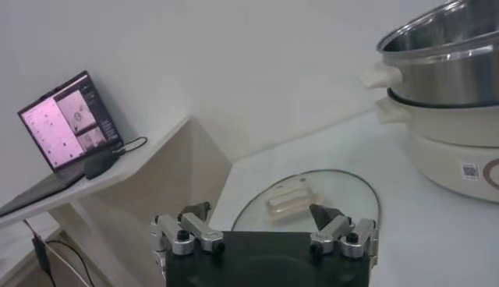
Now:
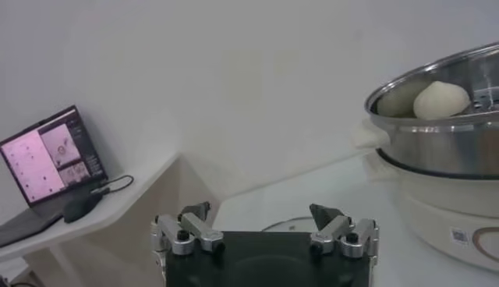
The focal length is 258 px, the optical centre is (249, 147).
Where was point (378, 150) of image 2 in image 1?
[390, 91]
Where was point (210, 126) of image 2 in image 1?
[219, 86]
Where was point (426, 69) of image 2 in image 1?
[446, 8]
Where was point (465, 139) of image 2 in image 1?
[482, 62]
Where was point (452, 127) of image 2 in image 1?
[469, 51]
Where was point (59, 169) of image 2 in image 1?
[77, 135]
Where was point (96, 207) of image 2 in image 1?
[114, 165]
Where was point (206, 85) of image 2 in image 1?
[214, 43]
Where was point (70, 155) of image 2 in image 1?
[86, 121]
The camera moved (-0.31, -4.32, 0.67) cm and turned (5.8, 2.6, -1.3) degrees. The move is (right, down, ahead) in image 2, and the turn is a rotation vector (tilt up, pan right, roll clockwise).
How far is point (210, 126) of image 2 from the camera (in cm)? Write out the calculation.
In image 1: (219, 86)
Lens distortion: small
Corrected for the turn = (219, 86) rotated by (-5.8, -2.6, 1.3) degrees = (209, 112)
Shift in y = 112 - 126 = -14 px
Pixels from centre = 112 - 147 = -35 px
Depth = (focal length × move down - pixels from centre × move ahead) / shift = (258 × (-4.32) - (-35) × 0.67) / (-14) = (-1114.56 - (-23.45)) / (-14) = -1091.11 / (-14) = 77.9 cm
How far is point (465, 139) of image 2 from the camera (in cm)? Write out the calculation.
In image 1: (482, 62)
Lens distortion: small
Corrected for the turn = (482, 62) rotated by (-5.8, -2.6, 1.3) degrees = (457, 98)
Shift in y = 98 - 139 = -41 px
Pixels from centre = 98 - 147 = -49 px
Depth = (focal length × move down - pixels from centre × move ahead) / shift = (258 × (-4.32) - (-49) × 0.67) / (-41) = (-1114.56 - (-32.83)) / (-41) = -1081.73 / (-41) = 26.4 cm
